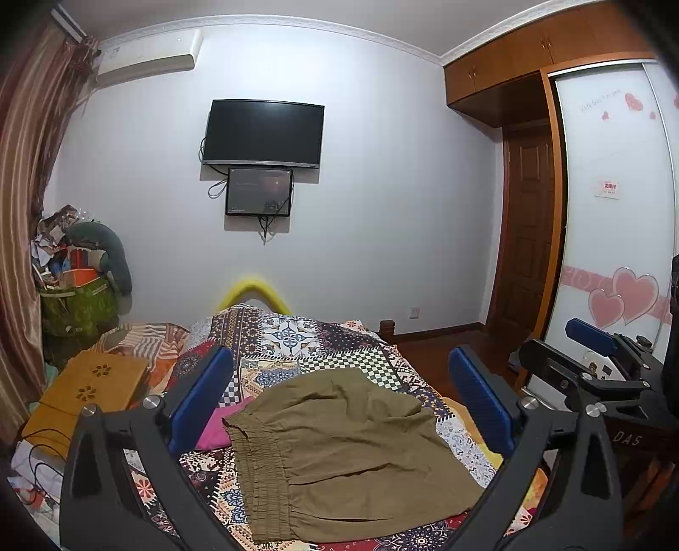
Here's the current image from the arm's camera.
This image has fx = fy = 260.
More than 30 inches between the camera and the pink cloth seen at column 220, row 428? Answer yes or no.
no
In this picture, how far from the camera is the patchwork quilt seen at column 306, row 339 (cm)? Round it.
It's 85 centimeters away.
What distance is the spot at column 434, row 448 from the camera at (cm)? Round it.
That's 40 centimeters.
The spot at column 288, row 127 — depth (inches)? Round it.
The camera is 55 inches from the spot at column 288, row 127.
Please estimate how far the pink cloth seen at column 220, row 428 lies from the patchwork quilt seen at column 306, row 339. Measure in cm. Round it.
About 46 centimeters.
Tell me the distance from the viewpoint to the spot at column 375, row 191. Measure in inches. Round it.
About 68 inches from the camera.
